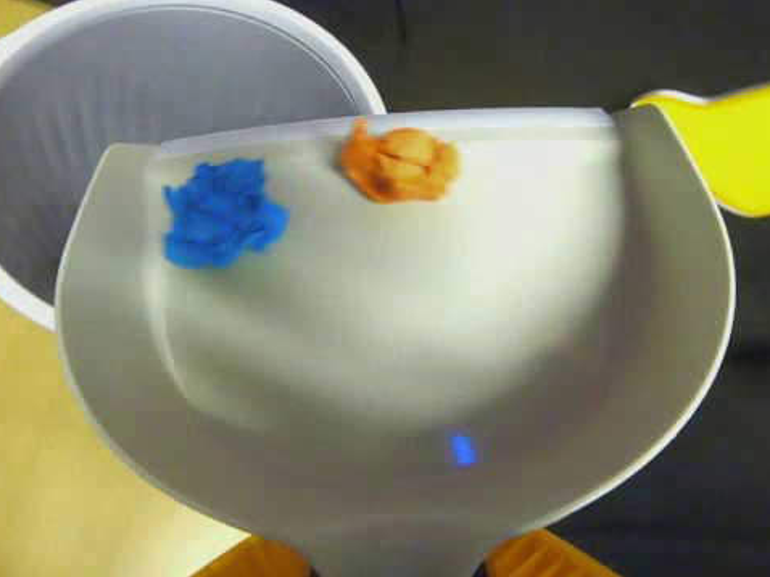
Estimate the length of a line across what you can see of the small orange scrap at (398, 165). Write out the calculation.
Real span ≈ 4.3 cm
Edges: (342, 156), (457, 175)
Span in pixels = √((457 - 342)² + (175 - 156)²) = 117 px
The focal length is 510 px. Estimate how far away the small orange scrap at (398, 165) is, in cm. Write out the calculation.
Distance = focal length · real span / span in pixels = 510 · 4.3 / 117 = 18.7 cm
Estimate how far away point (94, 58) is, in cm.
23.6
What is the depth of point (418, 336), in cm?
17.5
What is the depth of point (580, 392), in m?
0.157
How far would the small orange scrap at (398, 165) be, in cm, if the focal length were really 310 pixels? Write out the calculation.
Distance = focal length · real span / span in pixels = 310 · 4.3 / 117 = 11.4 cm
